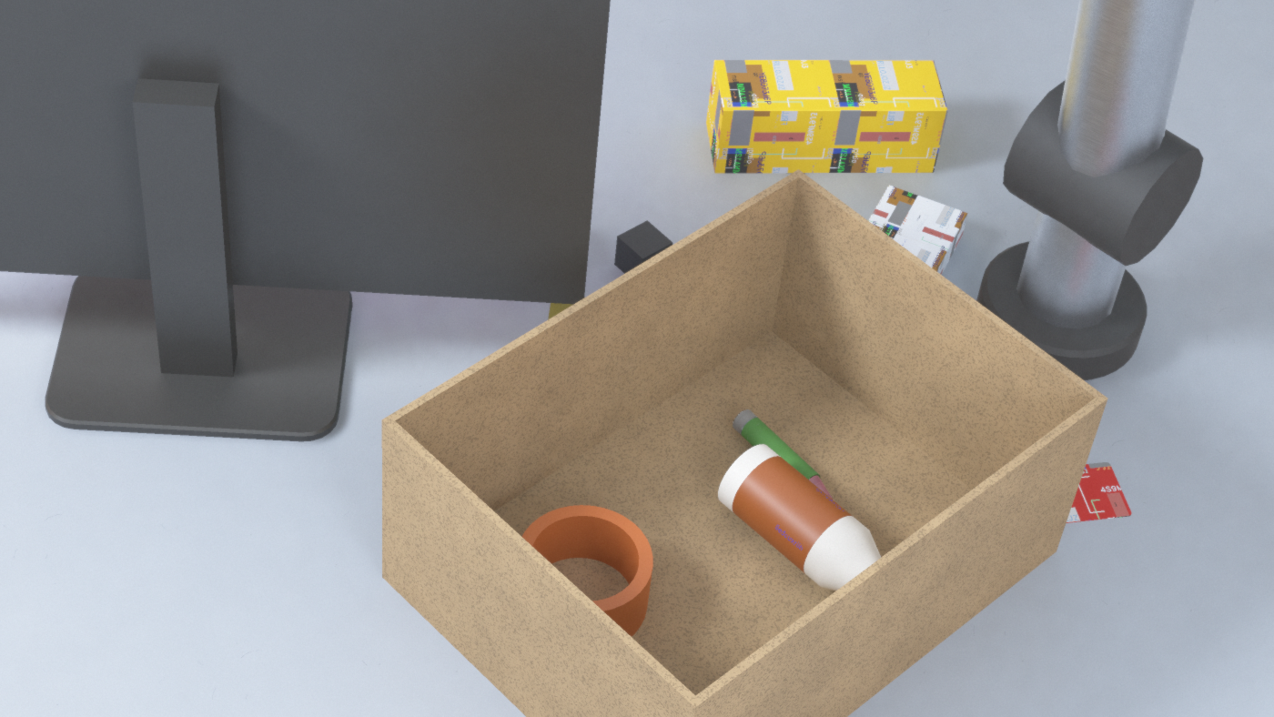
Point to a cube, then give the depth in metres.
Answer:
[639, 246], 1.860 metres

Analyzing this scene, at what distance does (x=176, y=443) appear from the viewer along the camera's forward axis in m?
1.721

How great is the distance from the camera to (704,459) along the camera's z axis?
1747 mm

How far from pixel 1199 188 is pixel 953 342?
1.455 ft

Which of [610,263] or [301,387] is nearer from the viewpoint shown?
[301,387]

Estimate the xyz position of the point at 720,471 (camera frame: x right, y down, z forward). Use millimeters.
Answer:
(63, 86, 1740)

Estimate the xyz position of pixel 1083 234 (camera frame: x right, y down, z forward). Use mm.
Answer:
(338, -94, 1742)

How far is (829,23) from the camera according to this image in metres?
2.132

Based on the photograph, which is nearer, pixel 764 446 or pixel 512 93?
pixel 512 93

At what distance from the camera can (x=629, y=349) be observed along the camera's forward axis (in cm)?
169.7

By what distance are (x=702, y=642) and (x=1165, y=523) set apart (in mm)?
380

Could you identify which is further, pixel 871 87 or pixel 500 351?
pixel 871 87

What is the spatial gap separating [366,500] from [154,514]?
0.154 meters

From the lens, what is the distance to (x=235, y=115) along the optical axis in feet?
5.256

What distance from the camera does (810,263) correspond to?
1.765 meters

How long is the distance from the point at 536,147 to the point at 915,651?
0.444 metres

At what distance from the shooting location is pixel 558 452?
5.620 feet

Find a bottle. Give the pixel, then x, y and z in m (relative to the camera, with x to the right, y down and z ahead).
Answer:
(797, 518), at (0.115, 0.115, 1.650)

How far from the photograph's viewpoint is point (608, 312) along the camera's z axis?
1643 mm
